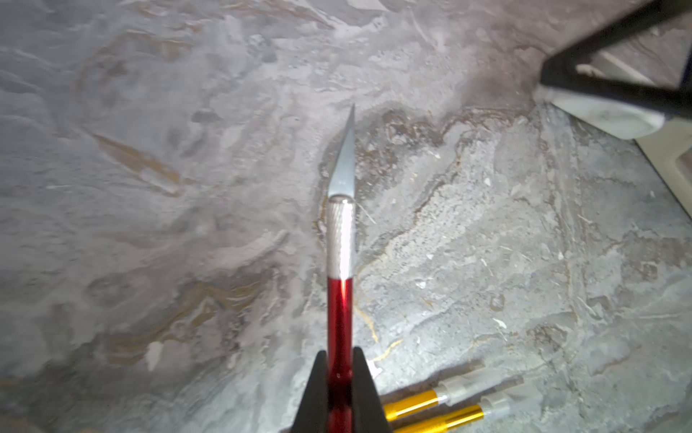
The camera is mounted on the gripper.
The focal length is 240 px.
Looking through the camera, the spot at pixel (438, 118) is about 18.2 centimetres away.
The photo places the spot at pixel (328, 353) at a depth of 8.7 centimetres.
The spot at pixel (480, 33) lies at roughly 20.4 centimetres from the camera.
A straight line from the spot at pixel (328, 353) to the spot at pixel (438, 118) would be 17.0 centimetres long.
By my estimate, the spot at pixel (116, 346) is 11.8 centimetres from the camera.
